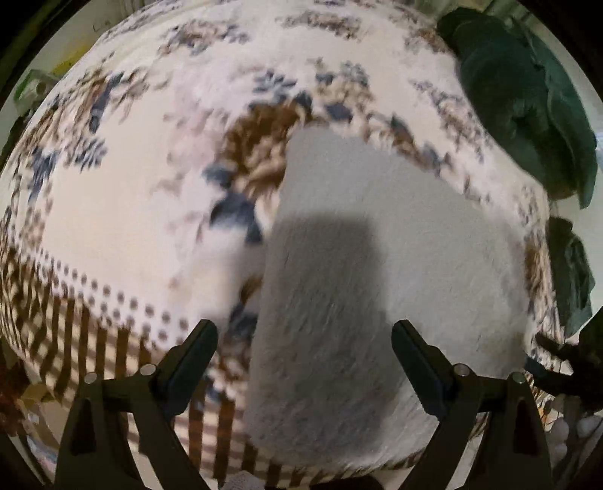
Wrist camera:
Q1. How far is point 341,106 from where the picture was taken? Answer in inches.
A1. 11.0 inches

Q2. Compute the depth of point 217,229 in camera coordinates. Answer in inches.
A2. 8.4 inches

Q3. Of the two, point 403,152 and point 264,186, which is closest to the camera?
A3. point 264,186

